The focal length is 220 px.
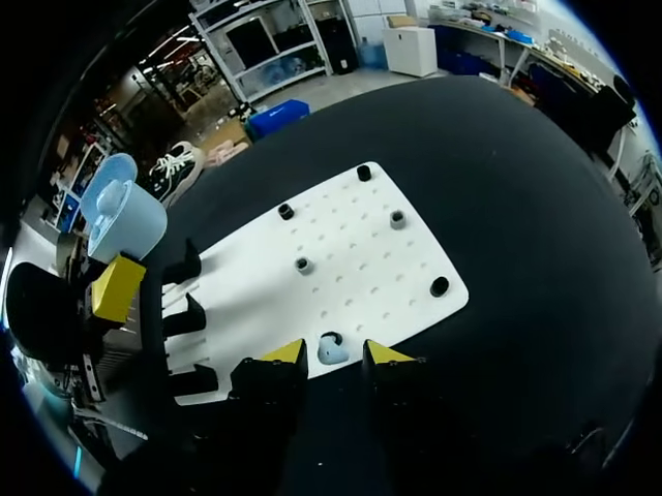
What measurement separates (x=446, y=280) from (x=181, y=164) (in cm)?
72.7

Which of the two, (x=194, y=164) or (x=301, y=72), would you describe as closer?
(x=194, y=164)

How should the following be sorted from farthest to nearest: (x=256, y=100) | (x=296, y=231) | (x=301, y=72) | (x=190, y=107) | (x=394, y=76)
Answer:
(x=190, y=107) > (x=256, y=100) > (x=301, y=72) > (x=394, y=76) > (x=296, y=231)

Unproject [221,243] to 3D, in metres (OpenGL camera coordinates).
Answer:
(-0.123, 0.017, -0.213)

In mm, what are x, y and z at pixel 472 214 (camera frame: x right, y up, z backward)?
(118, 39, -160)

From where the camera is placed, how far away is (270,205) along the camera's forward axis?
0.225 m

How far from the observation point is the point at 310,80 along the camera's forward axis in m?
2.202

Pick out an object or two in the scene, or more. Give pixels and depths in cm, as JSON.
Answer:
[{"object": "light blue earbud", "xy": [331, 350], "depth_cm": 11.0}]

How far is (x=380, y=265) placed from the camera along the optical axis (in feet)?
0.516

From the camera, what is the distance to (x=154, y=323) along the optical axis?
0.214m

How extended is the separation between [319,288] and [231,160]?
0.280 m

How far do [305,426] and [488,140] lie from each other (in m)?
0.348

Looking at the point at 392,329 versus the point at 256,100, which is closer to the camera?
the point at 392,329

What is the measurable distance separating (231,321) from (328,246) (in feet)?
0.357

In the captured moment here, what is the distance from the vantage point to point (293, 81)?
2.097m

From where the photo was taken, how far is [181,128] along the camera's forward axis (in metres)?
3.174

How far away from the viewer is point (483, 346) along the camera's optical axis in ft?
0.393

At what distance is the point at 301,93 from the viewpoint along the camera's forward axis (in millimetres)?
2030
